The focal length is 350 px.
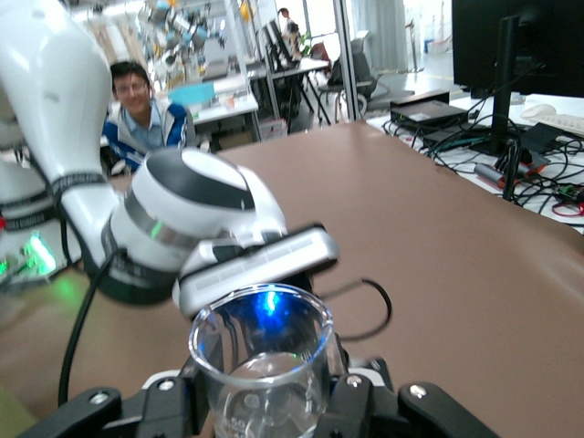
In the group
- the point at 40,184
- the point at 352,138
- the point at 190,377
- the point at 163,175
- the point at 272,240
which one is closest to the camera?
the point at 190,377

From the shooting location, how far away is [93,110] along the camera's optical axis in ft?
1.366

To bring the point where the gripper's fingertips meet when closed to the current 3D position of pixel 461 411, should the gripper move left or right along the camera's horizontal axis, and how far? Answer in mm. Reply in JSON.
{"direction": "right", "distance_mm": 58}

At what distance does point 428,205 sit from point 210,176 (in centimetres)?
55.9

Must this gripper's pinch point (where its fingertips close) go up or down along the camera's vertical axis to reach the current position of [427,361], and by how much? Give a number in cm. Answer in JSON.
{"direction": "down", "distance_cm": 11.5}

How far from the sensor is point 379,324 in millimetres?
502

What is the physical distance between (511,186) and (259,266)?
0.673m

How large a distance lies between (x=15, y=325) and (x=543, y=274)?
92.5cm

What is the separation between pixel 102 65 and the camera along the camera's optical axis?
1.402ft

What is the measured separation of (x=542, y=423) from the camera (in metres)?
0.350

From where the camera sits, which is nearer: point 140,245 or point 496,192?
point 140,245

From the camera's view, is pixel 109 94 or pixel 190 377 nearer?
pixel 190 377

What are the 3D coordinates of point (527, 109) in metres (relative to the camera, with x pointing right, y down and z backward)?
(0.813, -0.388, -1.216)

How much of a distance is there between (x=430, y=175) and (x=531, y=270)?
1.329 feet

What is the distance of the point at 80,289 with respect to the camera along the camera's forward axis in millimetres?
736

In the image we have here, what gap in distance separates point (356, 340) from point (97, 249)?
0.342 m

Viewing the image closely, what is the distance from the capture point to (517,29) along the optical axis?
82.6cm

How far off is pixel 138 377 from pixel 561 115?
1.316 metres

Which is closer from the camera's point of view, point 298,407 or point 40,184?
point 298,407

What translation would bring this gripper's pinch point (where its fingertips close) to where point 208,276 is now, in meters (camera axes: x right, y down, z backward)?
(-0.057, -0.015, -0.115)

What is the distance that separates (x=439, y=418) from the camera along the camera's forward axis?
95mm

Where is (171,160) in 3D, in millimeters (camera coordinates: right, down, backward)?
(-120, -59, -343)

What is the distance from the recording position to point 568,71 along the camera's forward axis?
2.674 feet

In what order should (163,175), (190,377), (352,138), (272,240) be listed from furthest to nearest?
1. (352,138)
2. (163,175)
3. (272,240)
4. (190,377)

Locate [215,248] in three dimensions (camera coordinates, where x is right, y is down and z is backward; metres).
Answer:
(-0.068, 0.024, -0.306)

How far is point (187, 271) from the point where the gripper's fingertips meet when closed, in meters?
0.152

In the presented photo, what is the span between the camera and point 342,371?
0.411 ft
